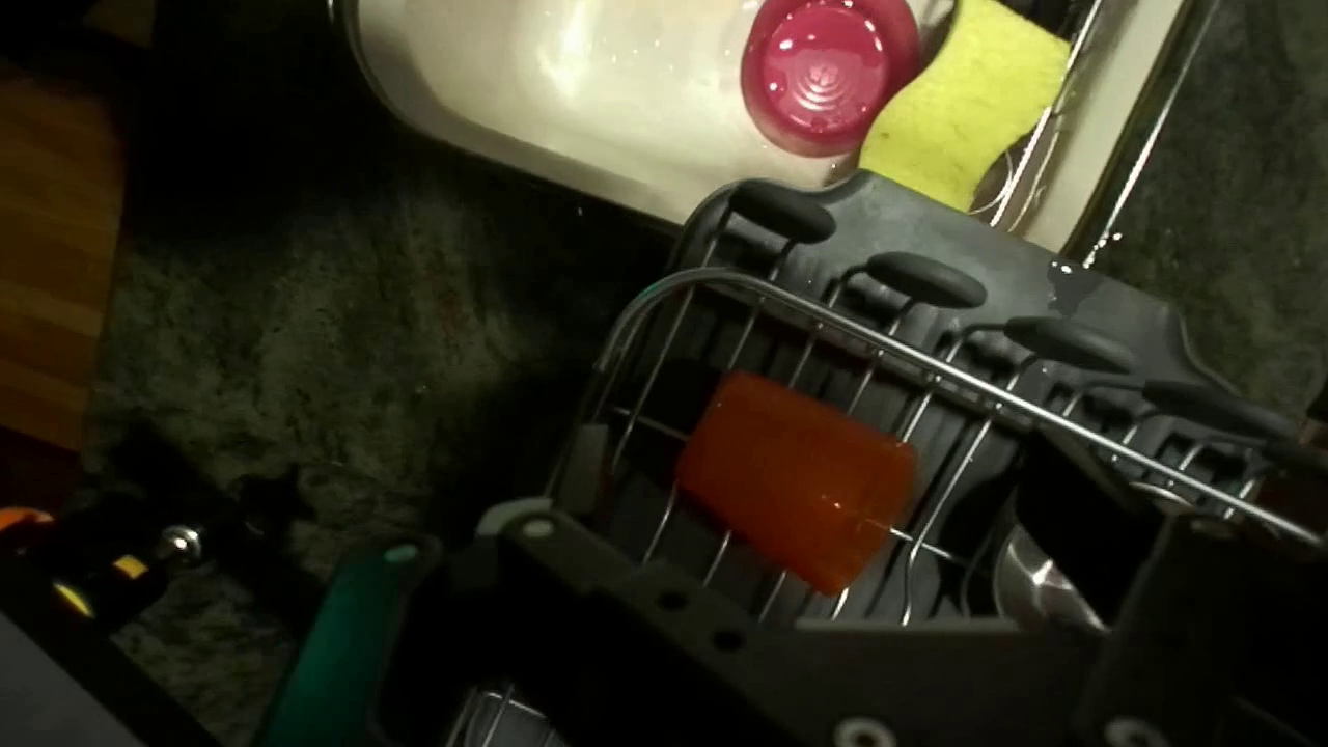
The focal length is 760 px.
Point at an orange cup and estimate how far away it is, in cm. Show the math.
Location: (797, 471)
Edge pixels: (699, 424), (888, 533)
Size in the image = √((888 − 699)² + (533 − 424)²) = 218 px
Physical size ≈ 8.9 cm
Depth = focal length × physical size / size in the image = 760 × 8.9 / 218 = 31.0 cm
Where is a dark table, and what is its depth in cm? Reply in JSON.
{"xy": [437, 322], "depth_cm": 42.1}
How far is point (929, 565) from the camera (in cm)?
38.1
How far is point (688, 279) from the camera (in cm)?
28.4
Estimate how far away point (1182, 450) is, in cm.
35.7
